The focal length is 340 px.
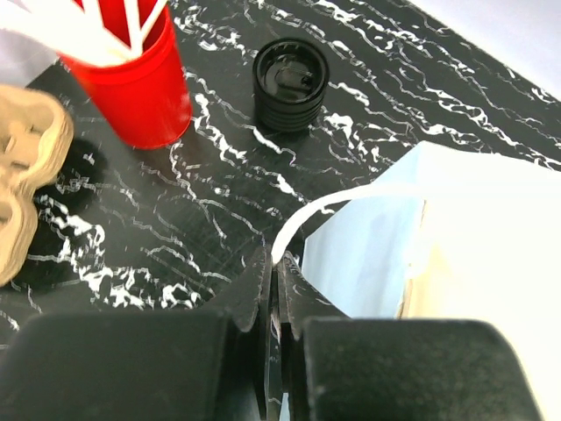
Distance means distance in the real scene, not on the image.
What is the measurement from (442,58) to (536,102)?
163 mm

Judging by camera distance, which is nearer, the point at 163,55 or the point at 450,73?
the point at 163,55

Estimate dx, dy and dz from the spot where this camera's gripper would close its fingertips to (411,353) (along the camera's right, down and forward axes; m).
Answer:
(0.014, -0.006, -0.117)

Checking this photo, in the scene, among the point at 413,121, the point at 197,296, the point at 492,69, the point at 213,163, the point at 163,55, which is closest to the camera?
the point at 163,55

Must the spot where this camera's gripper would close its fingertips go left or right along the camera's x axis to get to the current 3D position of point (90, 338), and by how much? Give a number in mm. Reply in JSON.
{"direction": "left", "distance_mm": 16}

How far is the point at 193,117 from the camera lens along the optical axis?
453 mm

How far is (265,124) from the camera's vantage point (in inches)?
18.21

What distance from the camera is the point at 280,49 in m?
0.41

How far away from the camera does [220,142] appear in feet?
1.47

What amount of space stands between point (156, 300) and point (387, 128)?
1.238ft

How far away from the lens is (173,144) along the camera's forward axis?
1.443 ft

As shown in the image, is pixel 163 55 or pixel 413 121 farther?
pixel 413 121

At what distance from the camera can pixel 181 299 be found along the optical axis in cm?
39.2

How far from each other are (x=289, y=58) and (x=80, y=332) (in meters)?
0.43

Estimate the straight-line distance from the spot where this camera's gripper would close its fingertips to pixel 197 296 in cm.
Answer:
27.4

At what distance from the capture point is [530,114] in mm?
519

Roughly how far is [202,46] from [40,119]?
23.0 centimetres

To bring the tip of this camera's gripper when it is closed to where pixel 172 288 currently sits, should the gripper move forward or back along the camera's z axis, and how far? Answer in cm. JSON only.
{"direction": "forward", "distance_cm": 24.5}

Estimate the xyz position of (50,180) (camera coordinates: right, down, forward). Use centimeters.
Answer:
(-25.3, -3.7, 36.9)

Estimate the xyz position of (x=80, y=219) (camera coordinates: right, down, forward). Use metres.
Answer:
(-0.239, 0.007, 0.402)

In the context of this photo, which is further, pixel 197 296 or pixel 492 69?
pixel 492 69

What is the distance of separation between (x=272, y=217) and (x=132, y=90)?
20.7 cm

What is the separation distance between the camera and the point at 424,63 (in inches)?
20.49

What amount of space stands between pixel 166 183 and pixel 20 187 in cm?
14.8

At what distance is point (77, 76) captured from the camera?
1.026ft

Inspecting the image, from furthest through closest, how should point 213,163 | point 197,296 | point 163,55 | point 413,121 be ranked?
1. point 413,121
2. point 213,163
3. point 197,296
4. point 163,55

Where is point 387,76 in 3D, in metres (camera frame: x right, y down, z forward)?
(0.158, -0.204, 0.506)
